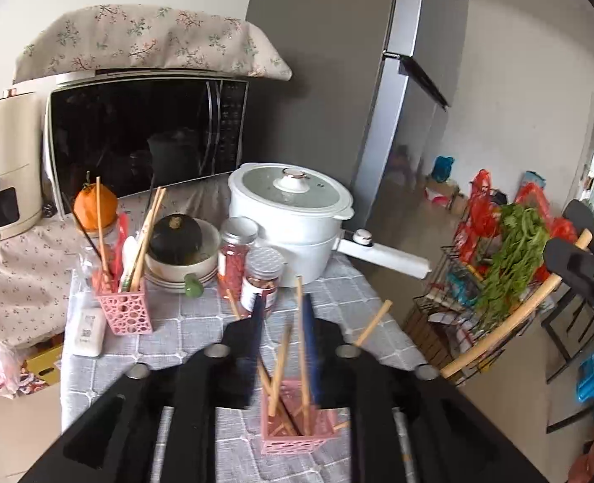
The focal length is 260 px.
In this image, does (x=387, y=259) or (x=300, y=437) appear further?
(x=387, y=259)

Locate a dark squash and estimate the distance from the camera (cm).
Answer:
(177, 239), 41.3 cm

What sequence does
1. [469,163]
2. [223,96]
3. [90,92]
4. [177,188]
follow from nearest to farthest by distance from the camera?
1. [90,92]
2. [223,96]
3. [177,188]
4. [469,163]

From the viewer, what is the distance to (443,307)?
0.604 meters

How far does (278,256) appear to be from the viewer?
1.305 ft

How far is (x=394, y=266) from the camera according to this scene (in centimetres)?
49.4

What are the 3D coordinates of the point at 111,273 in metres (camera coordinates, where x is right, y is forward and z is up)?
(-0.276, 0.312, -0.049)

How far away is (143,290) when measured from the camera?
0.304 m

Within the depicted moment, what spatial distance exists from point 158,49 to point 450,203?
260.0 cm

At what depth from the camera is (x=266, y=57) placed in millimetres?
474

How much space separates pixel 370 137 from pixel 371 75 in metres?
0.156

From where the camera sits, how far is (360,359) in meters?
0.074

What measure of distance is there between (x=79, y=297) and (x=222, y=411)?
33.4 cm

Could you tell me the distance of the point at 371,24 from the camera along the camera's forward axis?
44.5cm

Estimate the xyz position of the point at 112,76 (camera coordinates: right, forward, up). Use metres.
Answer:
(-0.317, 0.293, 0.289)

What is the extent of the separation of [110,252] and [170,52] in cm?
37.4

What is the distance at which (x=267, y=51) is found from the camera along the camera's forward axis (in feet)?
1.530

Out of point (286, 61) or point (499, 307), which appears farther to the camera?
point (286, 61)
